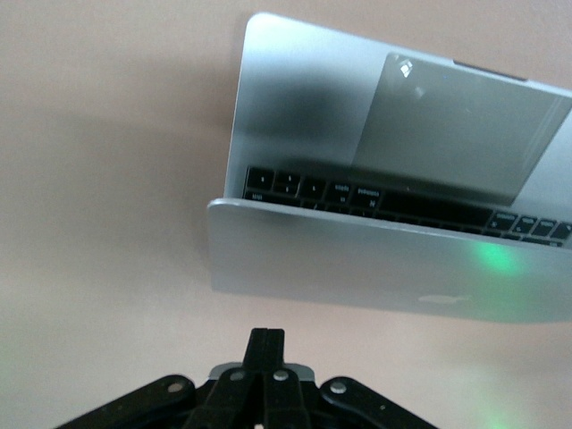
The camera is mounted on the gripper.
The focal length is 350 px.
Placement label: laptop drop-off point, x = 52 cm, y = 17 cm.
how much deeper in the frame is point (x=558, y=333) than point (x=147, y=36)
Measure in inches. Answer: 6.6 in.
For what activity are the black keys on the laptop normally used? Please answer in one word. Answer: Typing
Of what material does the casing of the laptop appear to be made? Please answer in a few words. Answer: Silver-coloured metal, probably aluminium
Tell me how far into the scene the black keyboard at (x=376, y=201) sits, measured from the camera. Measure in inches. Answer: 10.2 in.
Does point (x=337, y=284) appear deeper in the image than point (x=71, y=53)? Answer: Yes.
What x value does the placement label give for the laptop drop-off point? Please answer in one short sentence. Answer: The x value is 52 cm.
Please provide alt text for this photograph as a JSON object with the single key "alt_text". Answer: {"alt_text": "A partly open laptop on a pale surface, with a black gripper at the bottom of the view."}
